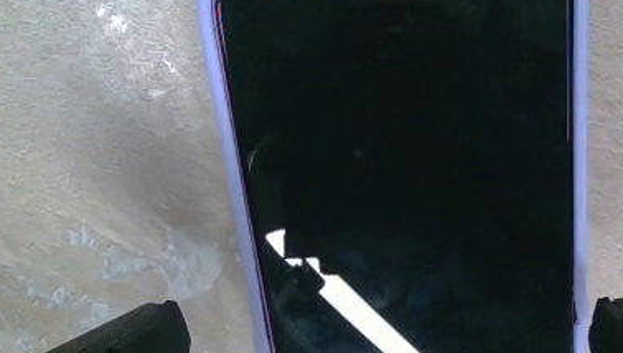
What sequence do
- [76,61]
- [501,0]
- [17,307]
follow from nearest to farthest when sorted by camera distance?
[501,0] < [76,61] < [17,307]

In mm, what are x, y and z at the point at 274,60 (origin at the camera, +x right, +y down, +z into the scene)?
(-7, -23, 145)

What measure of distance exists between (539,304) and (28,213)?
121mm

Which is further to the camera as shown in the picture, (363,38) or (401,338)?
(401,338)

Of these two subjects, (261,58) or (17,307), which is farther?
(17,307)

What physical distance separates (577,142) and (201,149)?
8.3 centimetres

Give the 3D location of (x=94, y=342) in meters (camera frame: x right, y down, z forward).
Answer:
(-0.035, 0.027, 0.122)

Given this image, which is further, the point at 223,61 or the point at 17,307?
the point at 17,307

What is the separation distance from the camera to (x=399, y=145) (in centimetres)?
14.8

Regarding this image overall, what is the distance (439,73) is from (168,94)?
60mm

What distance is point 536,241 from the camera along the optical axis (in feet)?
0.497

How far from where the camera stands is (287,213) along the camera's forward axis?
6.13 inches

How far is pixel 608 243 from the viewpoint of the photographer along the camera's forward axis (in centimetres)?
15.9

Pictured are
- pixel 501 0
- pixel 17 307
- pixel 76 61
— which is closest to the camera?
pixel 501 0

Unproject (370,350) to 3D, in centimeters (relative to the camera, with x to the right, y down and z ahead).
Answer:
(1.4, 4.1, 16.5)

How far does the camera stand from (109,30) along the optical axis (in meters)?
0.159

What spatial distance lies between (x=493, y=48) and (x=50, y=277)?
0.119 meters

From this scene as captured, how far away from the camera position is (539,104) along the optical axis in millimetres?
142

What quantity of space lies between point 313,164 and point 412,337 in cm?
4.7

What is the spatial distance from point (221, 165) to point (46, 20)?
0.153ft

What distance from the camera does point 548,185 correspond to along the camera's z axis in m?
0.147

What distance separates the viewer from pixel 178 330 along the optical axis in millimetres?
150

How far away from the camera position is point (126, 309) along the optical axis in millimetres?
183
